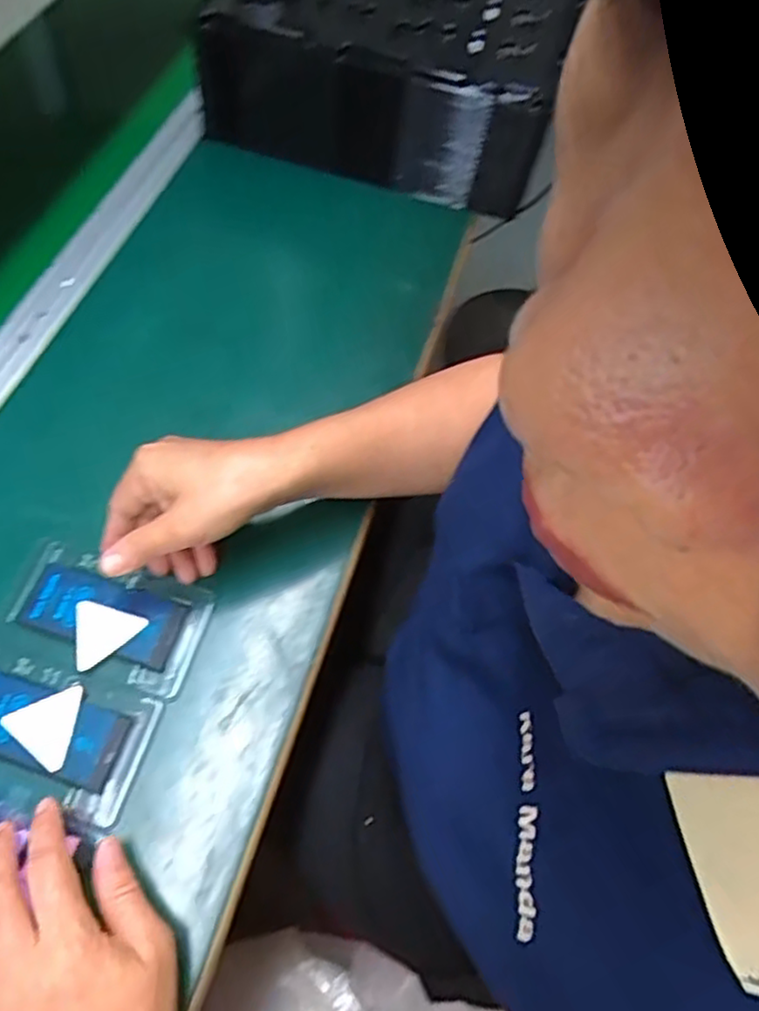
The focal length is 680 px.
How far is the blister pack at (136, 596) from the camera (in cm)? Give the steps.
Endpoints: (33, 576), (195, 653)
Physical span ≈ 11.7 cm
Span in the image = √((195 - 33)² + (653 - 576)²) = 179 px
Distance = focal length × physical span / span in the image = 680 × 11.7 / 179 = 44.4 cm
